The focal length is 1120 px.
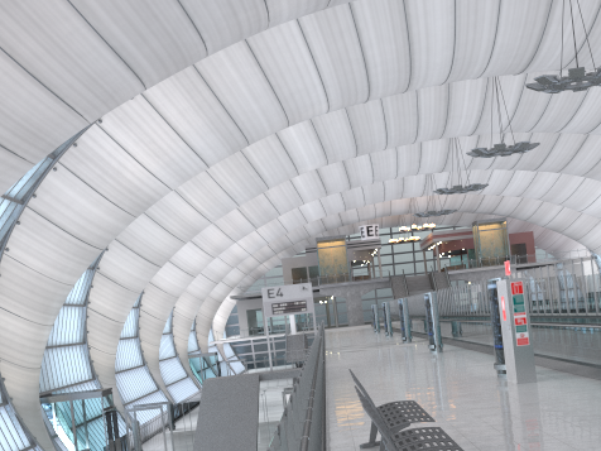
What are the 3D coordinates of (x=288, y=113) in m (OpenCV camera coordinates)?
(-0.51, -4.96, 50.41)

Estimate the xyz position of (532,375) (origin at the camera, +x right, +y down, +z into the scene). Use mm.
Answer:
(3995, 2585, 19007)

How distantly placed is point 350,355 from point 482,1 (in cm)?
1583

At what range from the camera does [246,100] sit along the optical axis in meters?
47.8

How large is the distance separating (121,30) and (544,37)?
23.9 m

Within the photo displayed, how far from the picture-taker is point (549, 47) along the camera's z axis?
162 ft

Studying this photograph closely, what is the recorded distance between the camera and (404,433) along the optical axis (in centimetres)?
971

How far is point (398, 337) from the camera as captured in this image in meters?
56.0

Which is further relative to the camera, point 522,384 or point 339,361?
point 339,361

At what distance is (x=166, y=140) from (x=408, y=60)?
10.9 meters

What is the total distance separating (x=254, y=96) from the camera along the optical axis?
157 ft

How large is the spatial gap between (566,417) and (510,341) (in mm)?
6042

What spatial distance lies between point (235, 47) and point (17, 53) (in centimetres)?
1661

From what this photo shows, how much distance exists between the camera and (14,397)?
162 ft

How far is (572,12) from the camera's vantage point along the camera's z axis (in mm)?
46786

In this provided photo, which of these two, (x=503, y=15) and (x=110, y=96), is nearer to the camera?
(x=110, y=96)

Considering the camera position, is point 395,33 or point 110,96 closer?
point 110,96

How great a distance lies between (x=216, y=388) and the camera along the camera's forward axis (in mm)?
32625

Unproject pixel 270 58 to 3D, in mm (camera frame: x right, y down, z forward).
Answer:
(-1170, -6698, 46032)

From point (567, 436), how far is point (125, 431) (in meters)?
44.6

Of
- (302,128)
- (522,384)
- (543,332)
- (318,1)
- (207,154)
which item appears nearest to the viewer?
(522,384)

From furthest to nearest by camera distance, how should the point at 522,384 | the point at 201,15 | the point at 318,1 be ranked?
the point at 318,1 > the point at 201,15 > the point at 522,384

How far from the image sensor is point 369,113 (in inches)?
2554
